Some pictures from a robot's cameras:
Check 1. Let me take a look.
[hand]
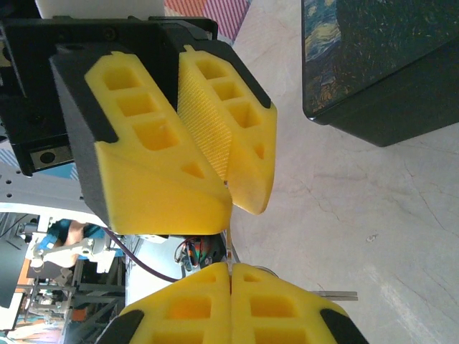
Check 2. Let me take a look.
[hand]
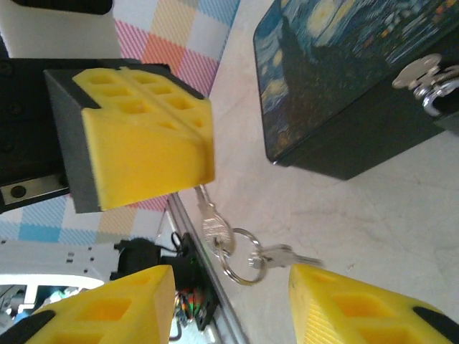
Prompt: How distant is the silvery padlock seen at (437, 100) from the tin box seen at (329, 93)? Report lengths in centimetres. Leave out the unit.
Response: 6.0

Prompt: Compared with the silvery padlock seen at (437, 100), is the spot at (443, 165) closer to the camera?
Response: Nope.

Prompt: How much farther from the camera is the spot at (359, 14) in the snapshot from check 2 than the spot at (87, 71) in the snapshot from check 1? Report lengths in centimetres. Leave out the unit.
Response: 9.5

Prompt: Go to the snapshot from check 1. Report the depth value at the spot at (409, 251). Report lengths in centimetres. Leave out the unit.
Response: 20.7

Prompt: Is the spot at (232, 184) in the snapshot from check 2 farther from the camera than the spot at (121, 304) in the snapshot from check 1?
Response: Nope.

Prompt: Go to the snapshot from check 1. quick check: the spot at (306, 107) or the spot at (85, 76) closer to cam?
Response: spot at (85, 76)

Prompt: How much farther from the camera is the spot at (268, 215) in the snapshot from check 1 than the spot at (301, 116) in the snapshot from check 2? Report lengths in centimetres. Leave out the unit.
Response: 15.9

